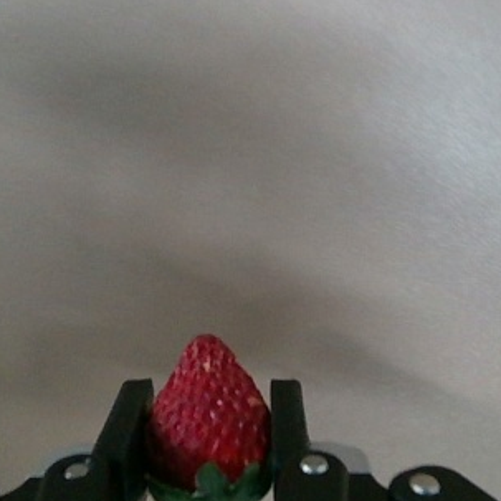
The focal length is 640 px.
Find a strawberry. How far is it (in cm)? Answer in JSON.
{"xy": [210, 419], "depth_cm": 13.3}
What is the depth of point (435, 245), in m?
0.193
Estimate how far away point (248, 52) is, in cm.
19.0
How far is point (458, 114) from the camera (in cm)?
18.8
